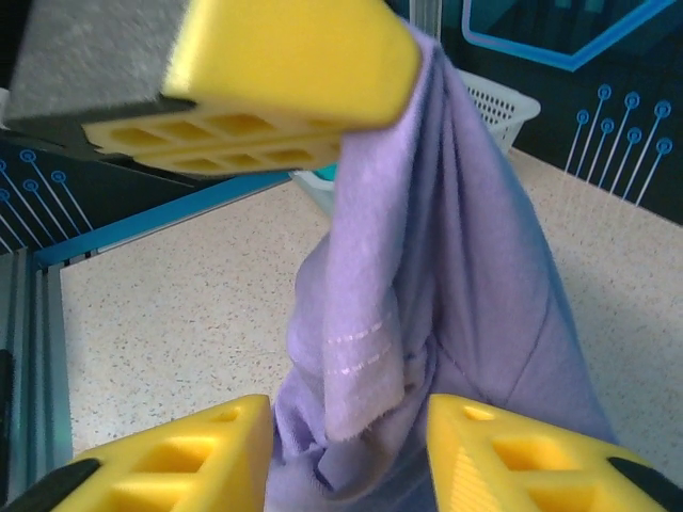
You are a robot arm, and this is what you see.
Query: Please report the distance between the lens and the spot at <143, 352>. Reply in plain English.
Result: I'd say 45 cm.
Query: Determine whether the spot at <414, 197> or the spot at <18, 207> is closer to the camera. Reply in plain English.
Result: The spot at <414, 197>, I think.
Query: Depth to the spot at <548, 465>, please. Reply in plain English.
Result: It's roughly 7 cm from the lens.
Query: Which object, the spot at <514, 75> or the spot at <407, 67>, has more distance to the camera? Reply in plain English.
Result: It would be the spot at <514, 75>.
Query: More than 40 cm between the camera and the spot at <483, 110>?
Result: Yes
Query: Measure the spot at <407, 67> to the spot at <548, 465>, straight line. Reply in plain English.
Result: Close to 7 cm.
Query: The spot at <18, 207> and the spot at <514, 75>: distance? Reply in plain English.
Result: 75 cm
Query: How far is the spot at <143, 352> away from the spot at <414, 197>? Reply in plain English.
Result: About 45 cm, straight-line.
